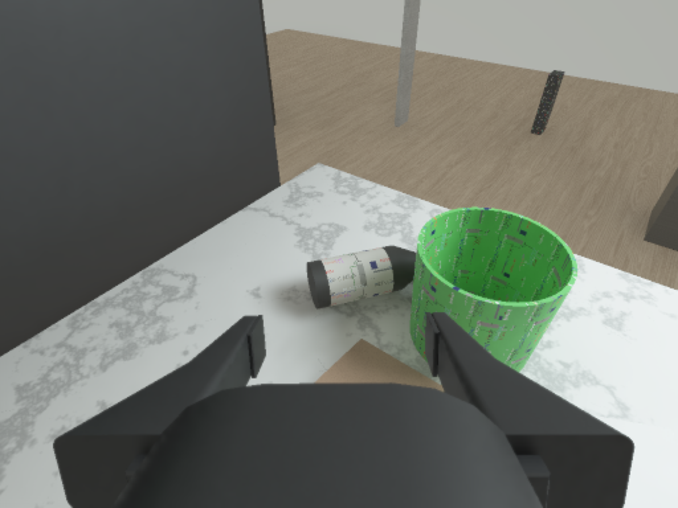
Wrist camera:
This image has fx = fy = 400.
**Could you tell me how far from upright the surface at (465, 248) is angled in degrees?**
2 deg

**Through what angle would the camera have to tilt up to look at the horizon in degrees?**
40 deg

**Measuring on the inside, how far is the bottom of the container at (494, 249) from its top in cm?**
12 centimeters

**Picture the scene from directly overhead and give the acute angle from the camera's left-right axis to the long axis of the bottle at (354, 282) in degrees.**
17 deg

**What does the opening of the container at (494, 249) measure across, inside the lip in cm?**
13 centimeters

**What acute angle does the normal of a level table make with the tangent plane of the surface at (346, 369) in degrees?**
80 deg

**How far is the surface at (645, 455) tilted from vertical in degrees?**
90 deg

